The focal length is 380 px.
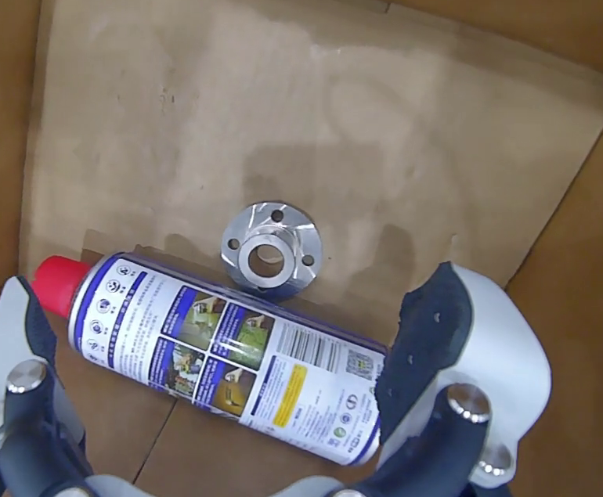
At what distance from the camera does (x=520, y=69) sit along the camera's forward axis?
7.13 inches

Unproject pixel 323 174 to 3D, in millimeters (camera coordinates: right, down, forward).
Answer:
(10, -39, 201)

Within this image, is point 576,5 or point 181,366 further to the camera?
point 181,366

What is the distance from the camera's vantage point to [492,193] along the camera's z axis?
0.199m

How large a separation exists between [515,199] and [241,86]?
0.484 feet

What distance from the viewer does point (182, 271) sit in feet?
0.643

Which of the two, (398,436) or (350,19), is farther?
(350,19)

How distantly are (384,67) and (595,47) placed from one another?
0.080 meters

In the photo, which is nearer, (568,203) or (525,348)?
(525,348)

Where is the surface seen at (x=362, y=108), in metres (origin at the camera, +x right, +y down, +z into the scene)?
(0.029, -0.069, 0.190)

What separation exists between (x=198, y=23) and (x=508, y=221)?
0.184m

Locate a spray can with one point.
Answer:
(225, 363)

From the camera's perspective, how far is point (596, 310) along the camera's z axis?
0.153m

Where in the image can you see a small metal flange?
(271, 251)

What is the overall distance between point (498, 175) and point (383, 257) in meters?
0.067

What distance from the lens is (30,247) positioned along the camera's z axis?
224 mm

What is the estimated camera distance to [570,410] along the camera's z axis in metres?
0.145

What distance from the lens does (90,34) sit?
183mm

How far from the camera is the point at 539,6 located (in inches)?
5.35
